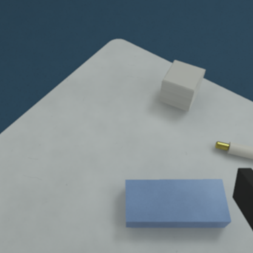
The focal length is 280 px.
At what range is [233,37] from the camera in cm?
42.5

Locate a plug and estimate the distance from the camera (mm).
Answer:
(243, 150), 300 mm

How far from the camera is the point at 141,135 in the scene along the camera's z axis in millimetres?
326

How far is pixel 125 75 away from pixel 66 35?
13.1 centimetres

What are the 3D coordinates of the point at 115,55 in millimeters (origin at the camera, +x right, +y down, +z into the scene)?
(-17, -103, 405)

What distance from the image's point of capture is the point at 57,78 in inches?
15.09

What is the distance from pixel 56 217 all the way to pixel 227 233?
0.17 metres

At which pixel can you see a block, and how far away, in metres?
(176,203), 0.258 metres

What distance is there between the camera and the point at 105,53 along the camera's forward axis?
0.41 m

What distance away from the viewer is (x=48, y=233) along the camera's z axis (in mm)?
263

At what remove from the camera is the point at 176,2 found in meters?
0.48

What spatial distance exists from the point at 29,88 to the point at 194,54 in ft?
0.78

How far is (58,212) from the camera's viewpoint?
0.28 metres

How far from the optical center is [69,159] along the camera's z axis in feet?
1.01

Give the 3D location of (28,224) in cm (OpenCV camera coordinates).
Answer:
(-9.7, 9.8, 26.8)
